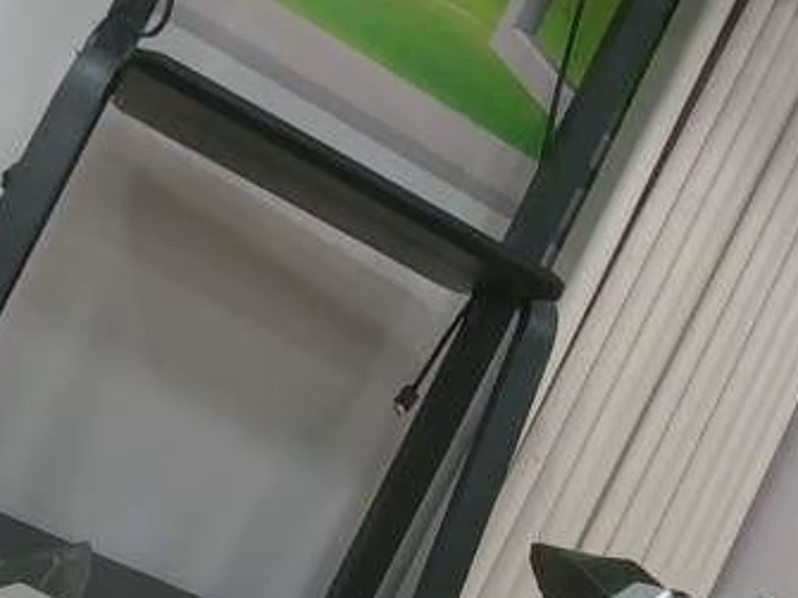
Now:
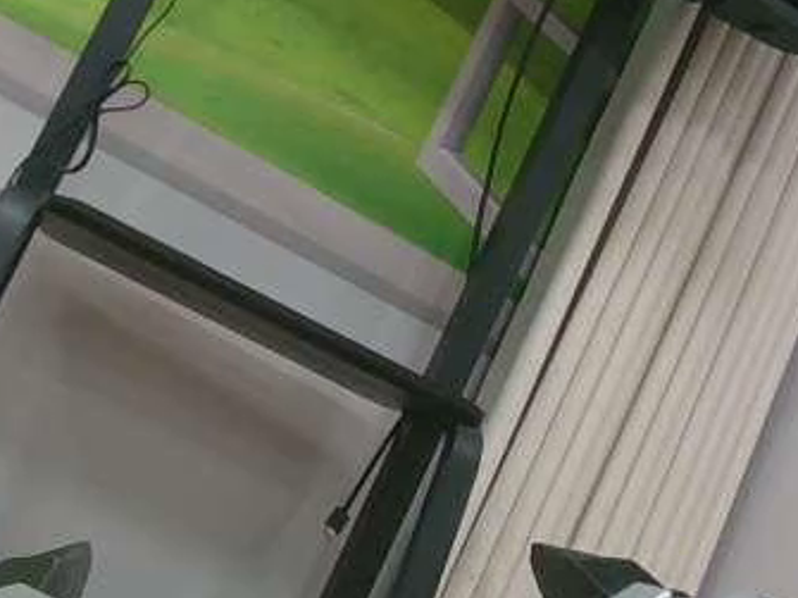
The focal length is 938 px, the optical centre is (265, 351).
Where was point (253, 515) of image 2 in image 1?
[318, 398]
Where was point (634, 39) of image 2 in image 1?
out of view
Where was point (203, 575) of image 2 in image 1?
[268, 456]
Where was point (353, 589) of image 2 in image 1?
[421, 468]
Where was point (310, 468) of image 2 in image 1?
[376, 352]
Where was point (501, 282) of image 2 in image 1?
[572, 170]
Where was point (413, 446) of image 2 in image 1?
[484, 327]
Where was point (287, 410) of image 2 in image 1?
[353, 294]
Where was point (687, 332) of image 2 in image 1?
[765, 219]
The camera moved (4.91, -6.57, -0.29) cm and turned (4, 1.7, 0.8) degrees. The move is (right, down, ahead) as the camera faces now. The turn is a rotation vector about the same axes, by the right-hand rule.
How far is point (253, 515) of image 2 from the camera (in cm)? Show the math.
In image 1: (318, 398)
Lens distortion: small
Without the rotation = (318, 398) rotated by (-4, -1.7, -0.8) degrees = (291, 463)
Shift in y = 463 - 515 = -52 px
Pixels from centre = 463 - 351 = 112 px
Depth = (focal length × move down - pixels from centre × move ahead) / shift = (938 × (-6.57) - 112 × (-0.29)) / (-52) = (-6162.66 - (-32.48)) / (-52) = -6130.18 / (-52) = 117.9 cm
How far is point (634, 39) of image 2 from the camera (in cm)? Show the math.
In image 1: out of view, so can't triangulate
Depth by eye ≈ 122.4 cm
